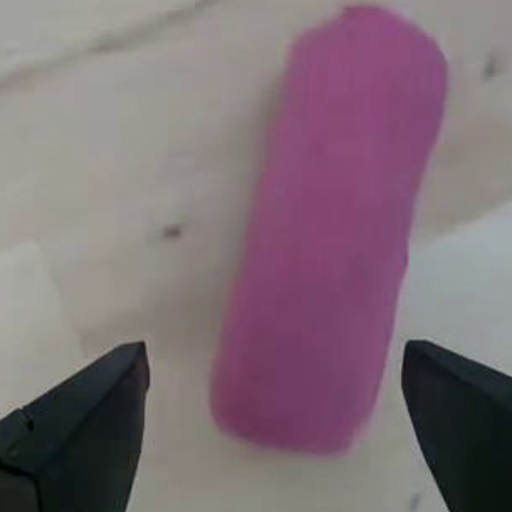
<question>Give your best guess for how wide the pink roll is.
Options: 8.6 centimeters | 4.7 centimeters</question>
<answer>4.7 centimeters</answer>
<question>How long does the pink roll measure from end to end?
Options: 7.3 centimeters | 12.9 centimeters | 22.8 centimeters</question>
<answer>12.9 centimeters</answer>
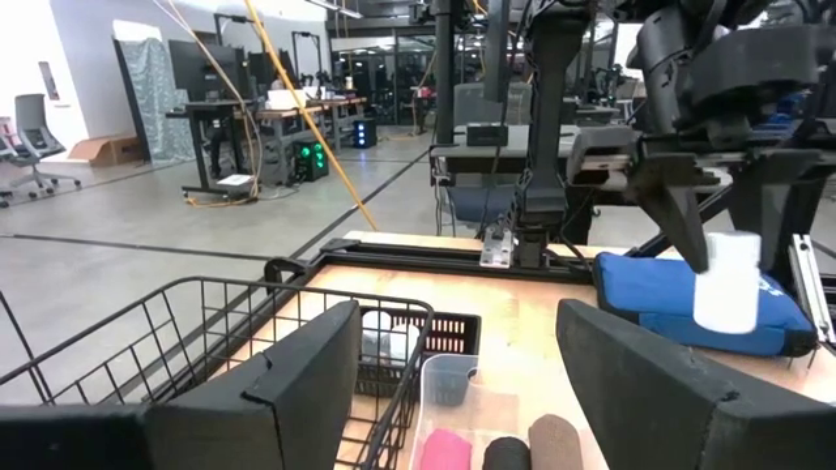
<question>How long does the white-capped vial measure from end to end?
Options: 3.8 centimeters | 6.2 centimeters | 10.2 centimeters</question>
<answer>6.2 centimeters</answer>
